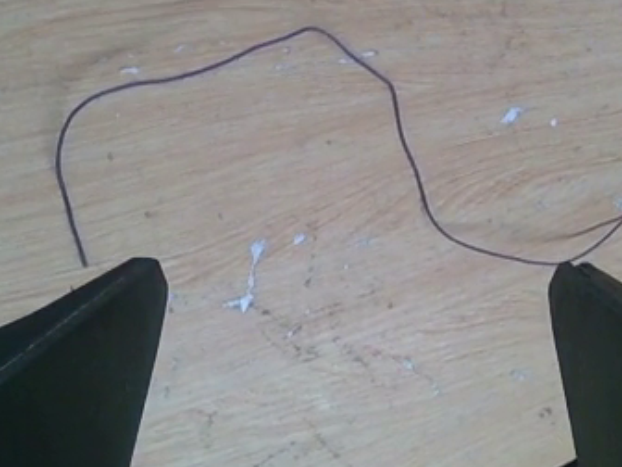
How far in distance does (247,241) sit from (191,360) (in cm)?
6.8

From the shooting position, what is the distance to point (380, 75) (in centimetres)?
40.6

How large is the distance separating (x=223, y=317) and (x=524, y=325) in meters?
0.205

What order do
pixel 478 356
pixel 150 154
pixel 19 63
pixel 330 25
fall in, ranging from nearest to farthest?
pixel 19 63 → pixel 150 154 → pixel 330 25 → pixel 478 356

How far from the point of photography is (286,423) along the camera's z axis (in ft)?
1.351

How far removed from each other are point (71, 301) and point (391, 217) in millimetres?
315

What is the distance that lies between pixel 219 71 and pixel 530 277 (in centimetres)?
24.1

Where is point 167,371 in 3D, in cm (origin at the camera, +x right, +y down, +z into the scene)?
(-7.3, 7.1, 38.1)

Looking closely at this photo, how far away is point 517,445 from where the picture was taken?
483mm

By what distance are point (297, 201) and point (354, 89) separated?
0.070 m

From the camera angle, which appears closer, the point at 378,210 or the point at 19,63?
the point at 19,63

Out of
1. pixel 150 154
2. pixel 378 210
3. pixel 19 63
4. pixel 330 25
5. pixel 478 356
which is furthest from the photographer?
pixel 478 356

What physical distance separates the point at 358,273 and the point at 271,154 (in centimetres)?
8.6

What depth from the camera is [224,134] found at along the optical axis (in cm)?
37.6

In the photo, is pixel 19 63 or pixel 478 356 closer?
pixel 19 63

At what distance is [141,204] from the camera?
1.195ft

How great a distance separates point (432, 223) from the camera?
0.433 meters

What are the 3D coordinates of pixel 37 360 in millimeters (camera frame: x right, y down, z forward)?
(-35, 16, 96)

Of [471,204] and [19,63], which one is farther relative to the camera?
[471,204]

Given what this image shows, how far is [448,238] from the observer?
439 mm

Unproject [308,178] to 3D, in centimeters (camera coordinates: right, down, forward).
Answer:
(-0.1, -3.0, 39.8)

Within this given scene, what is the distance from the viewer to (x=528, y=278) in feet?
1.538

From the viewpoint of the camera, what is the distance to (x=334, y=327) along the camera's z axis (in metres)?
0.416
